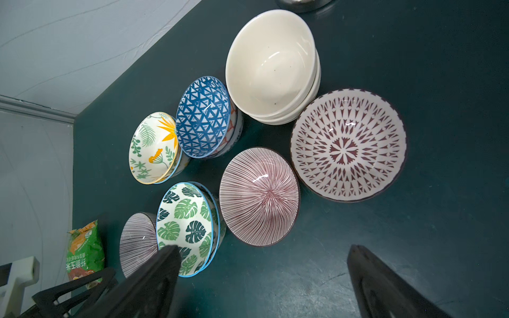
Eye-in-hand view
Gripper needs to face the top cream bowl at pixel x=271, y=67. What's the shift across and up/down? [centimeters] -> 2cm to the right, 8cm up
After going 10cm forward, am I still short of the top cream bowl? -> yes
